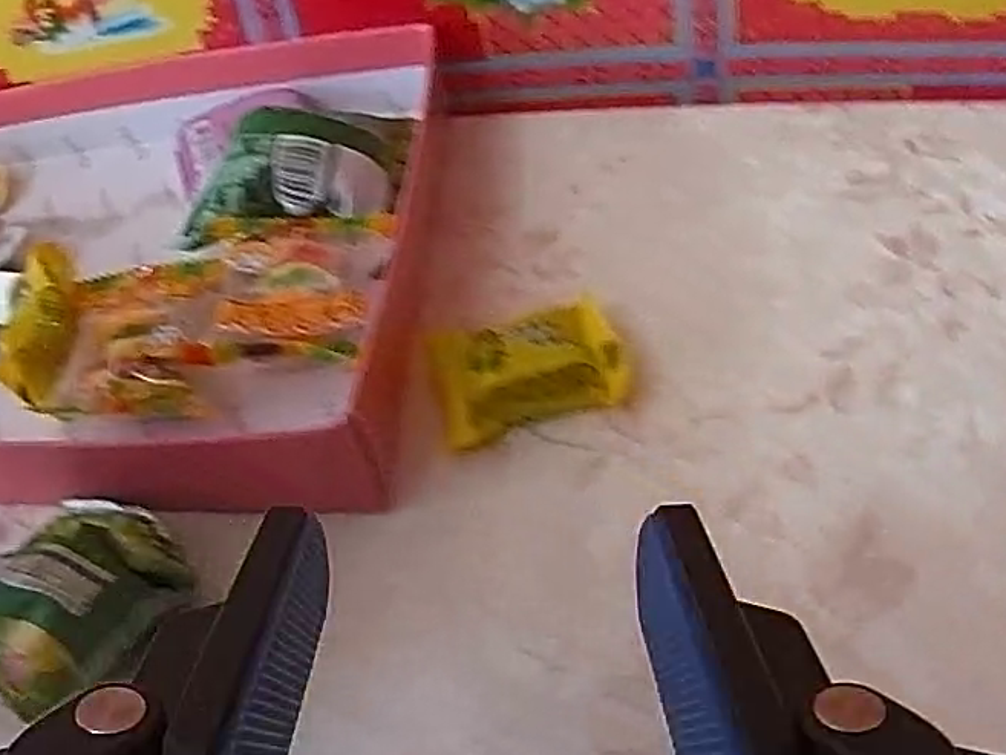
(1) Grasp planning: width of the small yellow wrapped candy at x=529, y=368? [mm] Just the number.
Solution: 26
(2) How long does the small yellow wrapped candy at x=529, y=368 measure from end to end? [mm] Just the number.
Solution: 47
